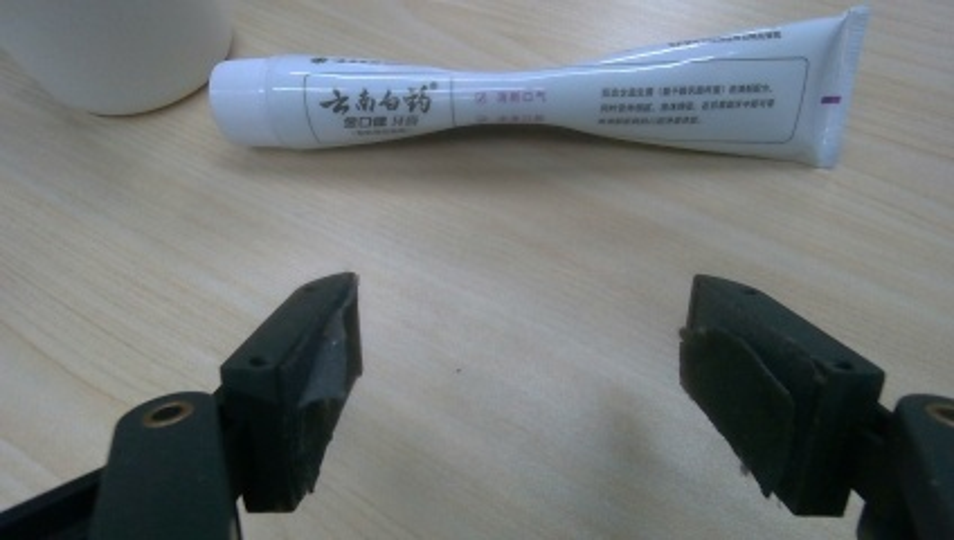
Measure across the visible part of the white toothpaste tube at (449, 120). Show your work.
Physical size ≈ 19.7 cm
Opposite edges: (231, 139), (852, 86)
Size in the image = sqrt((852 - 231)^2 + (139 - 86)^2) = 623 px
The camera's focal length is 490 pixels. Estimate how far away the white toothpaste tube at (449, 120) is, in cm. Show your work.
Distance from the camera = focal length * physical size / size in the image = 490 * 19.7 / 623 = 15.5 cm
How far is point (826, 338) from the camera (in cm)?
6.8
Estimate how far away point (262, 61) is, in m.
0.152
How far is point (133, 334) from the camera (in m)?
0.137
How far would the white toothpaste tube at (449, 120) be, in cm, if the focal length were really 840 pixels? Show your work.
Distance from the camera = focal length * physical size / size in the image = 840 * 19.7 / 623 = 26.6 cm
